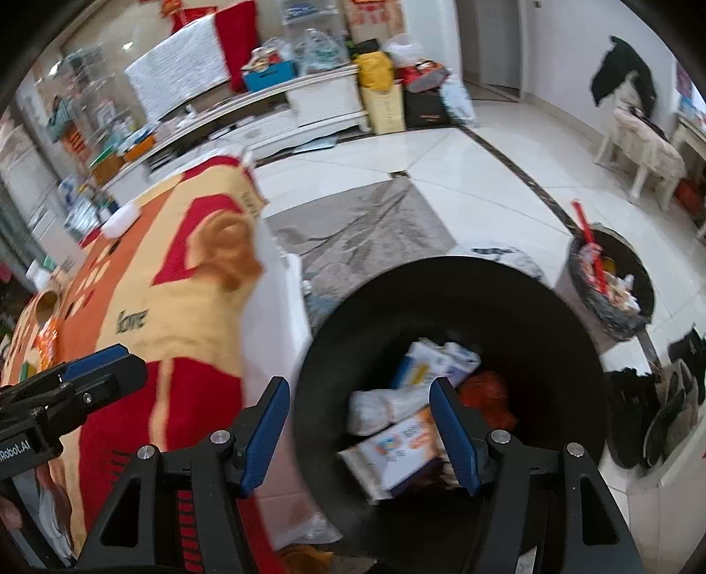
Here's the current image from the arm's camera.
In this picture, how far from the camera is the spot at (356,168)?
119.5 cm.
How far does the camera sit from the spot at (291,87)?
111.2 cm.
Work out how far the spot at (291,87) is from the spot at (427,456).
171.7 cm.
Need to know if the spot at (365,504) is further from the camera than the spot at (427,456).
No.
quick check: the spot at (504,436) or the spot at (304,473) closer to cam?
The spot at (504,436).
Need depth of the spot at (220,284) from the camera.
21.1 cm.
